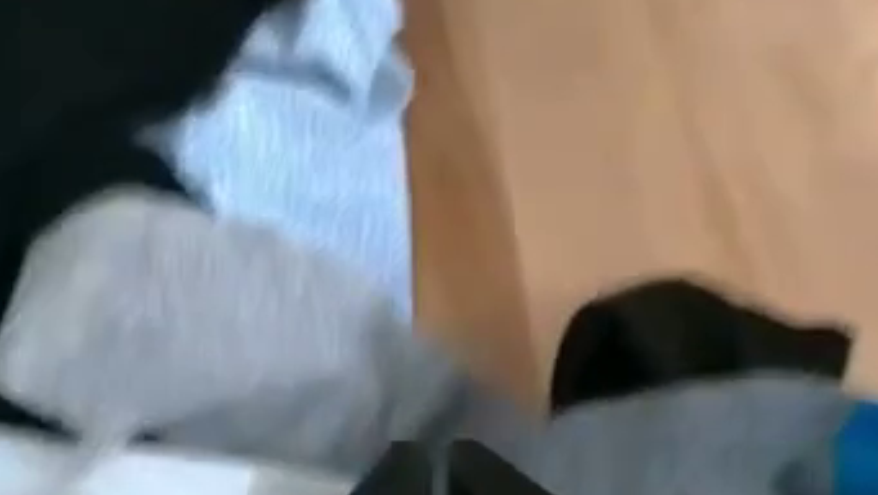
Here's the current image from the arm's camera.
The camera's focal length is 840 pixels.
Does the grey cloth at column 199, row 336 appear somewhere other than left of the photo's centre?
no
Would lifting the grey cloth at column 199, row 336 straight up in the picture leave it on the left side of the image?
yes
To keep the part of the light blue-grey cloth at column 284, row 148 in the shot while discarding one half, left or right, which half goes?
right
